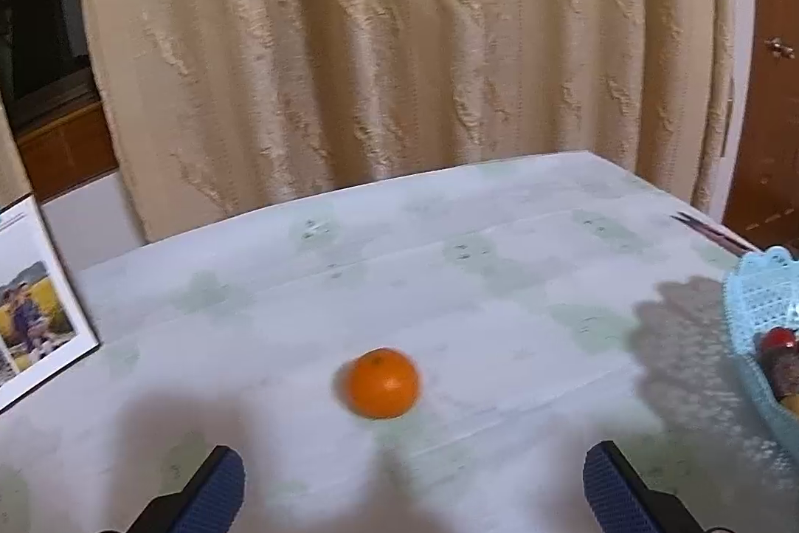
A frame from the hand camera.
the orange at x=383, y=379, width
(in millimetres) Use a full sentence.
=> From the image, the width of the orange at x=383, y=379 is estimated at 40 mm.
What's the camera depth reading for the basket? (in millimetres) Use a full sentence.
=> Judging by eye, the basket is 252 mm from the camera.
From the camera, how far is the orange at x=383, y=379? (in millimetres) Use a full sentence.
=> The camera sees the orange at x=383, y=379 at a depth of 232 mm.
